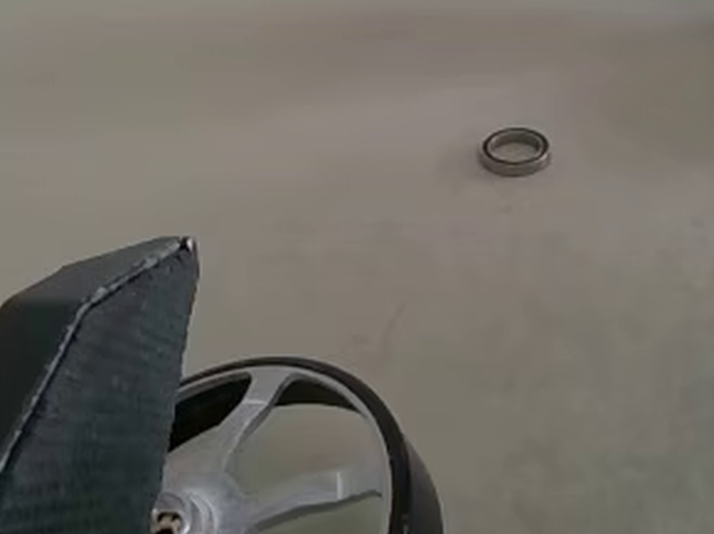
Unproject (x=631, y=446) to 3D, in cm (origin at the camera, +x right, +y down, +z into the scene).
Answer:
(5.4, 3.5, 19.0)

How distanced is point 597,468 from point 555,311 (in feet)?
0.146

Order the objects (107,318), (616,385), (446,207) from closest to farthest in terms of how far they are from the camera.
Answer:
(107,318) → (616,385) → (446,207)

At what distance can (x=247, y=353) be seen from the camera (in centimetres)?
22.3

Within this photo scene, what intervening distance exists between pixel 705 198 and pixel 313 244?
10.2cm

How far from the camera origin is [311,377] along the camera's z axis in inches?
6.63

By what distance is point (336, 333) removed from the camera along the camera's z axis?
0.225 meters

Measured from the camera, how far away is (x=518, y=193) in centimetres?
25.7

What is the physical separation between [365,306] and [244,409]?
68mm

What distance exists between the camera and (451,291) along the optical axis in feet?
0.756

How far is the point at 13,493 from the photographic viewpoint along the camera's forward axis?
2.52 inches

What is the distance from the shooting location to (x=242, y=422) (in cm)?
16.6

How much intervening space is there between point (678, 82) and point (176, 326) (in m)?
0.234

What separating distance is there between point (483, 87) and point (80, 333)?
0.793 feet

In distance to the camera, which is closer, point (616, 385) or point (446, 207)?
point (616, 385)

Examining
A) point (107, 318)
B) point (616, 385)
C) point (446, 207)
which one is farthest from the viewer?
point (446, 207)

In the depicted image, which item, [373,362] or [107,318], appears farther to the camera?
[373,362]

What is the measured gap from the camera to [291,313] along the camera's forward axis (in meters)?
0.232

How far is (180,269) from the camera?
9.9 cm

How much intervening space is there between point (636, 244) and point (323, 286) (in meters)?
0.077

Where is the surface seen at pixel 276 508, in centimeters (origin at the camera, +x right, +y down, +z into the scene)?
(-1.3, 3.9, 16.0)

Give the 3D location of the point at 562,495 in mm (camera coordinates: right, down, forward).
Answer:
(39, 43, 183)
